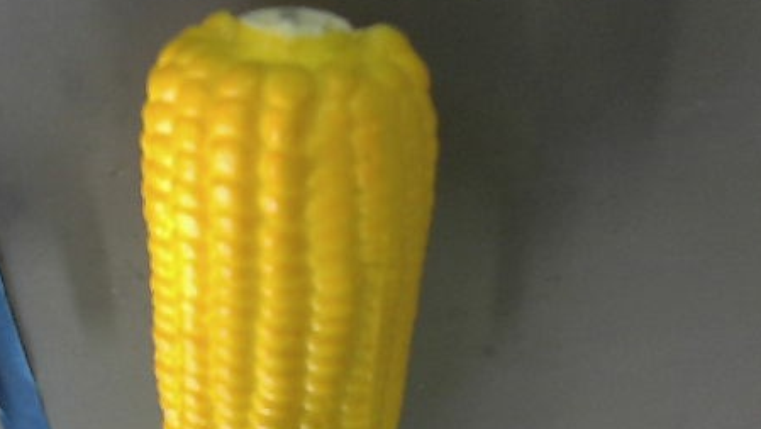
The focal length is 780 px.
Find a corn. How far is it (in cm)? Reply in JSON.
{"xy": [288, 141], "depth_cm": 11.7}
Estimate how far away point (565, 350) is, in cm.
20.5
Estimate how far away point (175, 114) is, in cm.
12.2
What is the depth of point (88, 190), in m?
0.160
